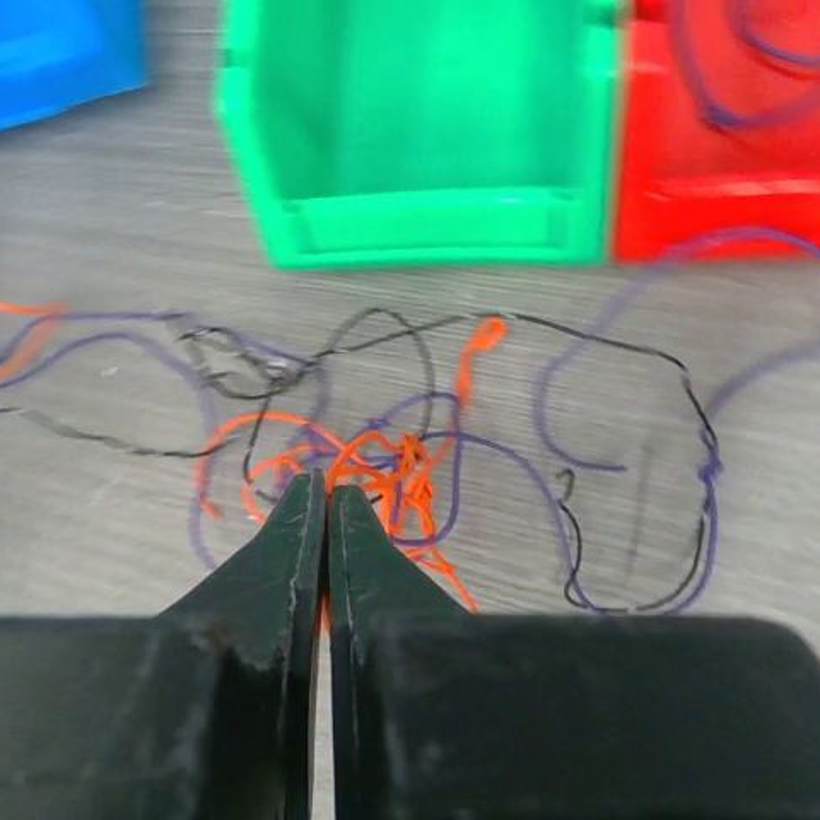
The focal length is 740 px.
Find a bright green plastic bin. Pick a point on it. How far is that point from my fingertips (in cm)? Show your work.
Where the fingertips would meet: pixel (325, 496), depth ≈ 14.9 cm
Bright green plastic bin: pixel (414, 111), depth ≈ 29.6 cm
Ahead = object depth − fingertip depth = 29.6 − 14.9 = 14.7 cm
Right of the fingertips ≈ 3.3 cm
Down from the fingertips ≈ -13.8 cm
Distance = √(ahead² + right² + down²) = √(14.7² + 3.3² + (-13.8)²) = 20.4 cm
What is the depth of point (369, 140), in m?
0.301
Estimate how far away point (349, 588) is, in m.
0.089
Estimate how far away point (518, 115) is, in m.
0.284
